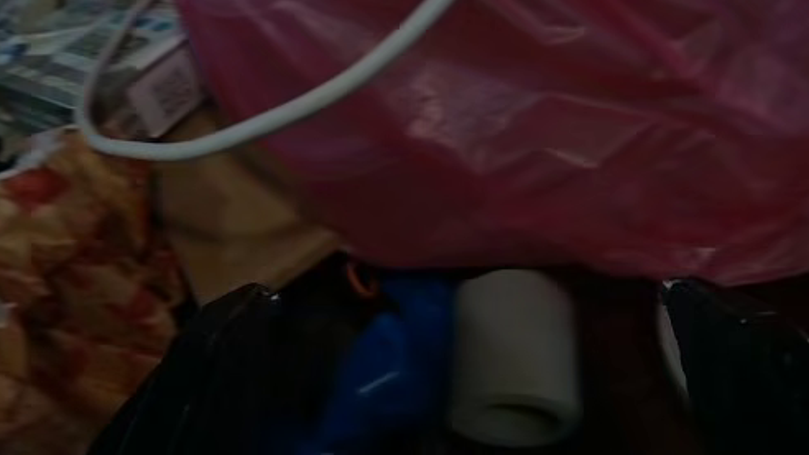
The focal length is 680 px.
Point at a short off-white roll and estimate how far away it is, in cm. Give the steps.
Pixel: (513, 362)
Edges: (513, 448), (525, 269)
Span in the image = sqrt((525 - 513)**2 + (448 - 269)**2) = 179 px
Actual span ~ 4.4 cm
Distance from the camera = focal length * actual span / span in the image = 680 * 4.4 / 179 = 16.7 cm
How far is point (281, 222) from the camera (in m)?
0.189
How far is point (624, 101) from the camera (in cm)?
14.0
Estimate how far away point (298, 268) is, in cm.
19.1
